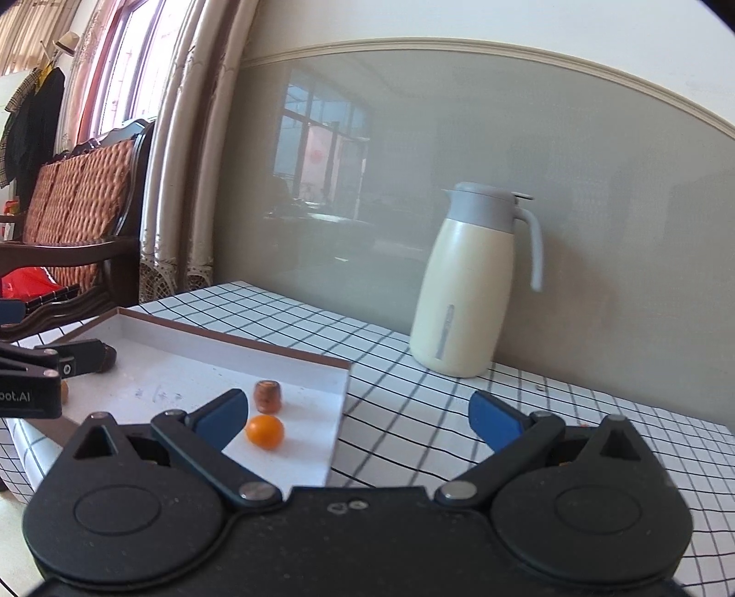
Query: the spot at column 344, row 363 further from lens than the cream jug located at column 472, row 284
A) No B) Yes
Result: A
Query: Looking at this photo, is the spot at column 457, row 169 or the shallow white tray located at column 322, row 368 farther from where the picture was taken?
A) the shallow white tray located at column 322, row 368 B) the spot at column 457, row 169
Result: B
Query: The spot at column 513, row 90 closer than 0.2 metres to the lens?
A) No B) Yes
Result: A
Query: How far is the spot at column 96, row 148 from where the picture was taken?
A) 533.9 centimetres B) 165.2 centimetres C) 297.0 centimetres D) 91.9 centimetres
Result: D
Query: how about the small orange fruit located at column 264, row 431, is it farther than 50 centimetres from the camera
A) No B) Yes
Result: A
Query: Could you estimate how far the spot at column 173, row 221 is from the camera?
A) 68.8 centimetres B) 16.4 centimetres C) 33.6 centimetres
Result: A
